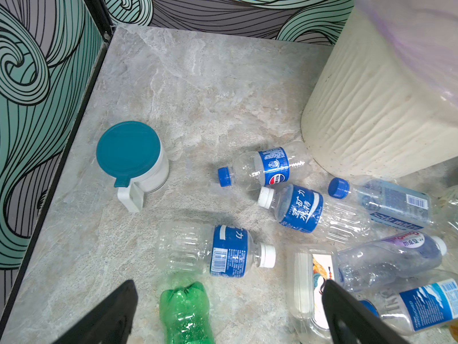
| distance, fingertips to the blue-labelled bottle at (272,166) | 0.232 m |
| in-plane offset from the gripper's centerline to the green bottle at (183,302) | left 0.055 m / down 0.148 m |
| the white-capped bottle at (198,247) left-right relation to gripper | left |
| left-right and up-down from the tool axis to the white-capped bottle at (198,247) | left 0.040 m / down 0.107 m |
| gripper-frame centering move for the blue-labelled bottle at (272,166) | right 0.072 m / down 0.036 m |
